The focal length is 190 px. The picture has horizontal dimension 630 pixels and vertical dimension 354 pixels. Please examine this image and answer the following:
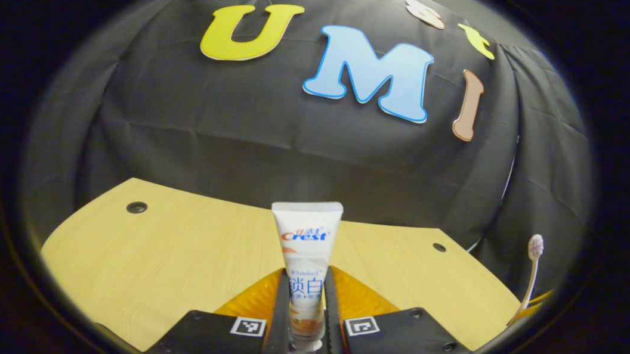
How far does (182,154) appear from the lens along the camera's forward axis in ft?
1.542

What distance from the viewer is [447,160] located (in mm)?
564

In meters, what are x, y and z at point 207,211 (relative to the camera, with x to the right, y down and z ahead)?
(-0.268, 0.098, 0.418)

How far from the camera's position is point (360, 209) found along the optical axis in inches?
23.37

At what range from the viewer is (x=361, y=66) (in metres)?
0.451

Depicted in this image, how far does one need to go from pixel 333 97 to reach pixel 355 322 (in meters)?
0.526

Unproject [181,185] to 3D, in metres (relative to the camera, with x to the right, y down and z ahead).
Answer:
(-0.421, 0.027, 0.498)

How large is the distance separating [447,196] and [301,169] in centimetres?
56.6

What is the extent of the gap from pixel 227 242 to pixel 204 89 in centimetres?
46.8

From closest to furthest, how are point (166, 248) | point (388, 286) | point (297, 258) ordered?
1. point (297, 258)
2. point (166, 248)
3. point (388, 286)

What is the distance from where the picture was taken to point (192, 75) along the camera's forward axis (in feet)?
1.328

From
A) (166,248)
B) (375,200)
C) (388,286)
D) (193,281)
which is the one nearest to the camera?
(193,281)

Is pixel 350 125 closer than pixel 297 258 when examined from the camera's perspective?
No

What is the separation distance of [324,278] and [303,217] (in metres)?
0.056

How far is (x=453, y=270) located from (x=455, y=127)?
534mm

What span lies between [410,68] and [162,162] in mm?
865

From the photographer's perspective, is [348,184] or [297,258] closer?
[297,258]

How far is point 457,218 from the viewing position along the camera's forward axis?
634 mm

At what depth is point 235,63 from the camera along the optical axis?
0.418 meters

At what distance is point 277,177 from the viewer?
52.8 cm

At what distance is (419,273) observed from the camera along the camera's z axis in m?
0.361

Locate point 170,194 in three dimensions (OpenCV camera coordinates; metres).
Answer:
(-0.413, 0.053, 0.430)

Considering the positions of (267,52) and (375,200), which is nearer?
(267,52)
